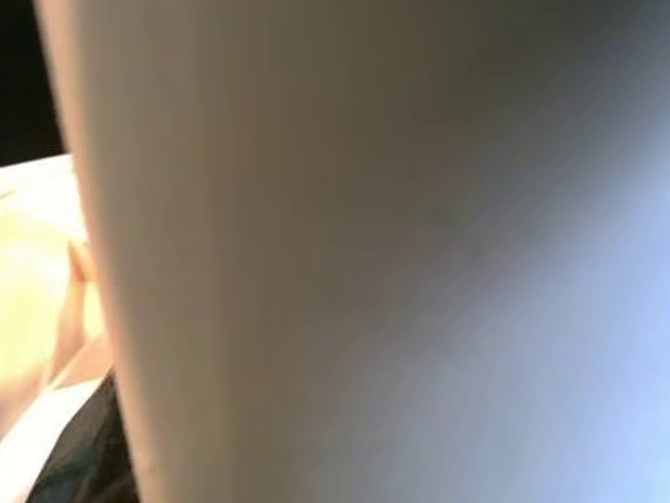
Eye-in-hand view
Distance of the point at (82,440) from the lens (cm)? 6.7 cm
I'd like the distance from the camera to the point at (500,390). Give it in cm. 5.4 cm
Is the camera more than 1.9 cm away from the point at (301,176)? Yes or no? Yes
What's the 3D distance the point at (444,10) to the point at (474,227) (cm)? 1.6 cm
